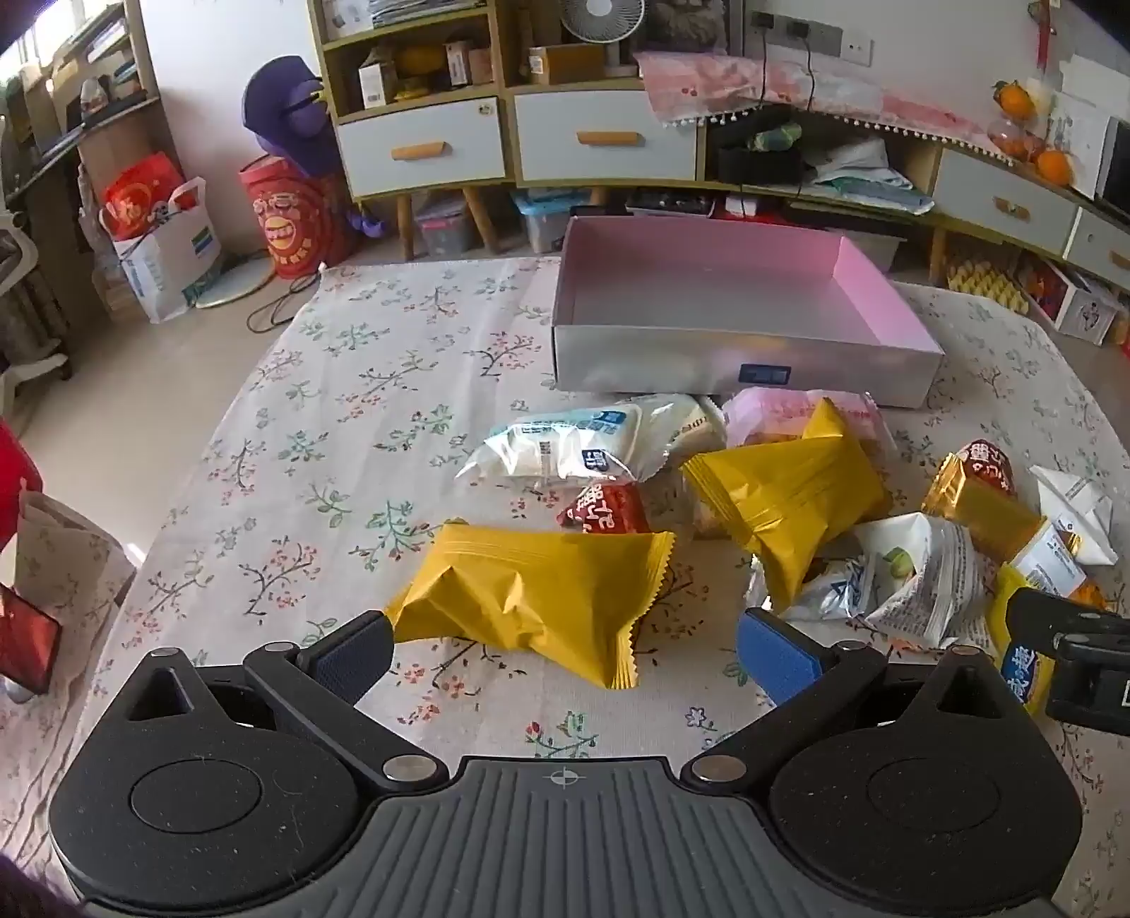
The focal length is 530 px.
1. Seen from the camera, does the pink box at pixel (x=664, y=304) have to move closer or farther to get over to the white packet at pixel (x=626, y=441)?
closer
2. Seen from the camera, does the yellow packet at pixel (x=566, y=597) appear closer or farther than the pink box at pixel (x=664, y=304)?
closer
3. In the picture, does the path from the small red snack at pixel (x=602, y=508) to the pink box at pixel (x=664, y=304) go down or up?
up
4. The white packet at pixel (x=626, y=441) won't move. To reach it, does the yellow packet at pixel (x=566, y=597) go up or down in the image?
up
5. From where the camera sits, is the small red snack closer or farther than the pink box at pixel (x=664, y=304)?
closer
